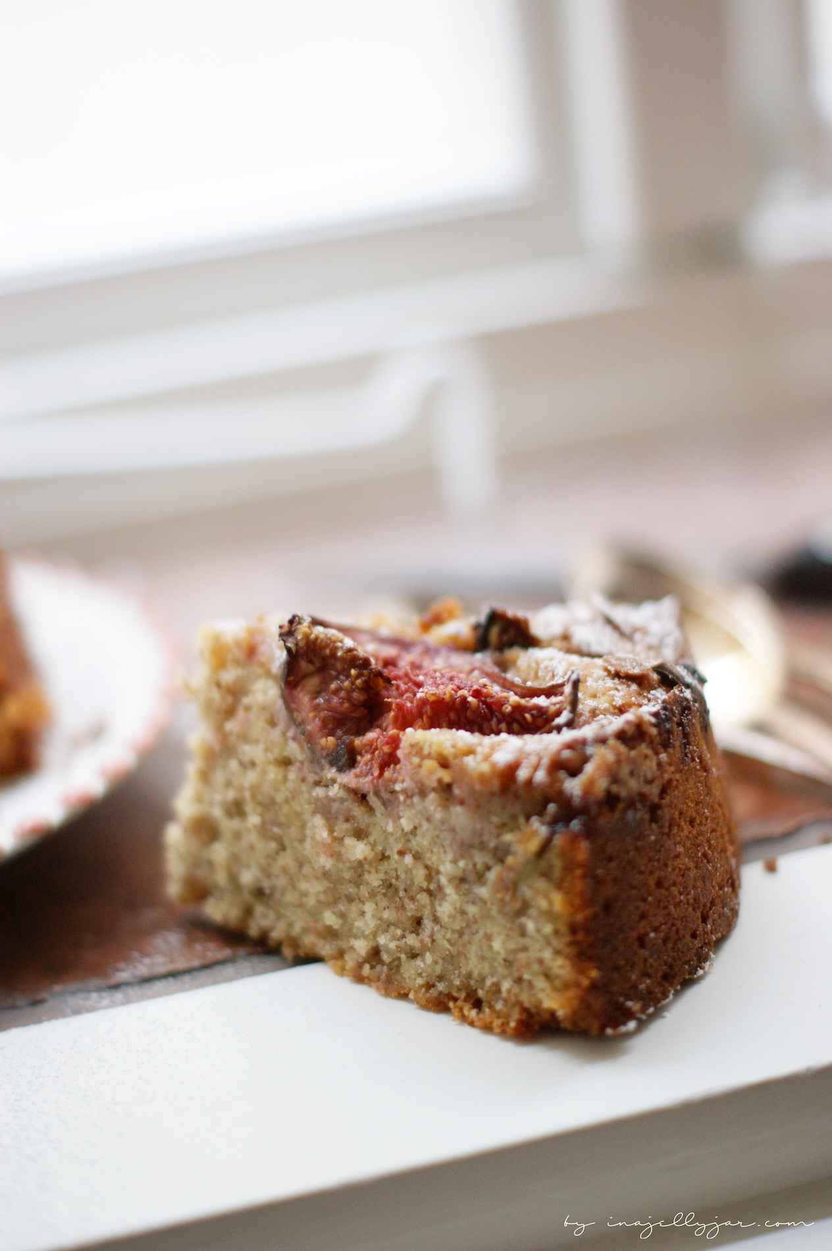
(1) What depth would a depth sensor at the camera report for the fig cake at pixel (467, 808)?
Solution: It's roughly 30.2 cm from the lens.
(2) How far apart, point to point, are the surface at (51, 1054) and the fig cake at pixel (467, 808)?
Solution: Close to 8.8 cm.
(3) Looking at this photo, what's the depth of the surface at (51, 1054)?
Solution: 31.5 cm.
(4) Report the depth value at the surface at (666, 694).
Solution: Around 31.8 cm.
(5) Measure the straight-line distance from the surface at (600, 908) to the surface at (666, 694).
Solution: About 4.4 cm apart.
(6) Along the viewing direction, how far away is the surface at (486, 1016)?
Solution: Depth: 30.6 cm.
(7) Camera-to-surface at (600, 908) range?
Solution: About 29.5 cm.
